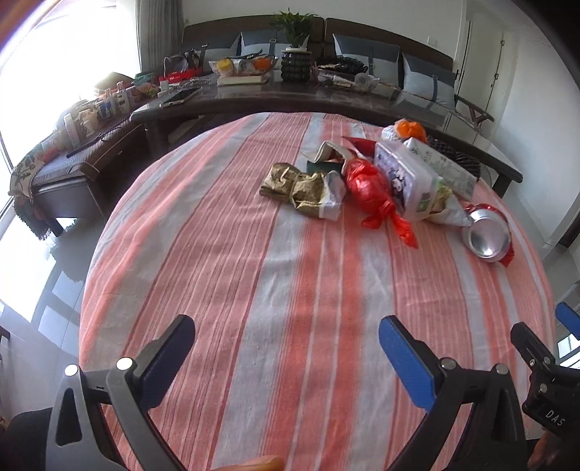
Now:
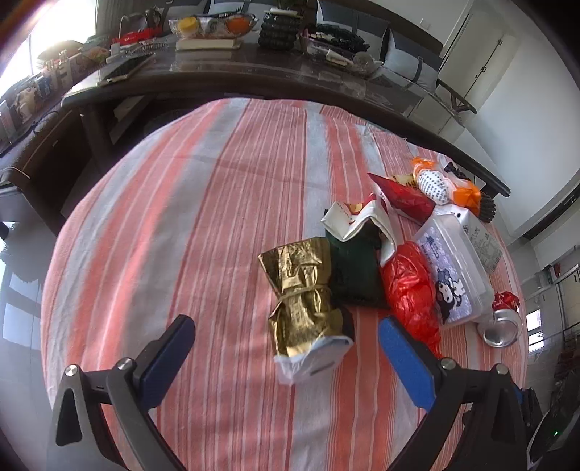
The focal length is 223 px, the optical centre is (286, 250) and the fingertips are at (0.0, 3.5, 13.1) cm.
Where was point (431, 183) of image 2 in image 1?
[386, 132]
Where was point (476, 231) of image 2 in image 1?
[428, 153]
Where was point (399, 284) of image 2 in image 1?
[353, 174]
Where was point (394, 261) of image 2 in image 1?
[349, 164]
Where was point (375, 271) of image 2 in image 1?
[342, 179]
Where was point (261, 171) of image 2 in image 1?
[272, 143]
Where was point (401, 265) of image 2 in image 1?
[354, 164]
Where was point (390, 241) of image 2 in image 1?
[347, 157]
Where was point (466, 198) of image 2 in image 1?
[407, 129]
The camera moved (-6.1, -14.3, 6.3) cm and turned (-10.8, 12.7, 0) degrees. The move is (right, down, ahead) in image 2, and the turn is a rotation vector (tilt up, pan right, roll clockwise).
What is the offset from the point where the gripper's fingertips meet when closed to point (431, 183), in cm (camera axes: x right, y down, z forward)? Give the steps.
In image 1: (386, 132)
Lens distortion: too large to triangulate
Estimated depth ≈ 17.8 cm
Right of the camera ≈ 14.3 cm
Down from the camera ≈ -6.6 cm
Offset = (right, down, depth) - fingertips = (14.3, -6.6, 17.8) - (0.0, 3.5, 13.1) = (14.3, -10.1, 4.7) cm
Would closing now pinch that exact spot? no
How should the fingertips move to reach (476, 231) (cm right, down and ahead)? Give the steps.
In image 1: (428, 153)
Lens distortion: too large to triangulate
Estimated depth ≈ 16.0 cm
Right of the camera ≈ 19.0 cm
Down from the camera ≈ -1.9 cm
Offset = (right, down, depth) - fingertips = (19.0, -1.9, 16.0) - (0.0, 3.5, 13.1) = (19.0, -5.4, 2.9) cm
Would closing now pinch that exact spot? no
